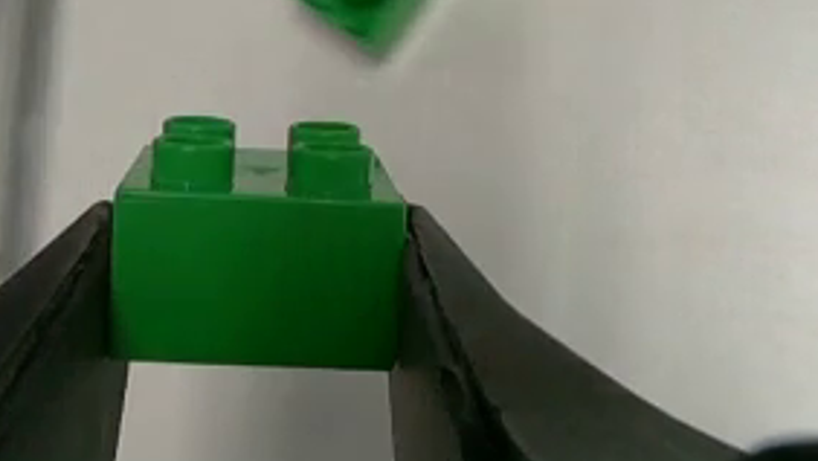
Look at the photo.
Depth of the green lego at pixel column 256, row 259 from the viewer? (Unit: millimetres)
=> 125 mm
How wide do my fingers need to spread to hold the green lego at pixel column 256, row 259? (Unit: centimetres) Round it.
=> 3 cm
